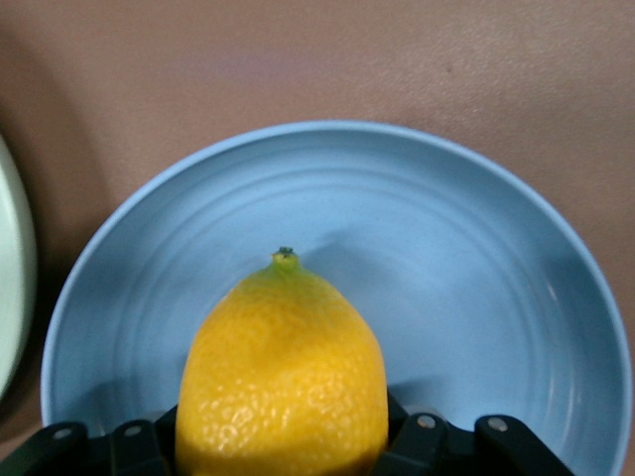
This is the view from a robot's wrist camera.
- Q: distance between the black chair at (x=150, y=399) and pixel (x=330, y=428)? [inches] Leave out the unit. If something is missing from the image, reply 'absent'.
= absent
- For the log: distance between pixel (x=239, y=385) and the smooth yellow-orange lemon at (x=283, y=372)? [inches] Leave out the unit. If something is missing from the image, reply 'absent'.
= 0.4
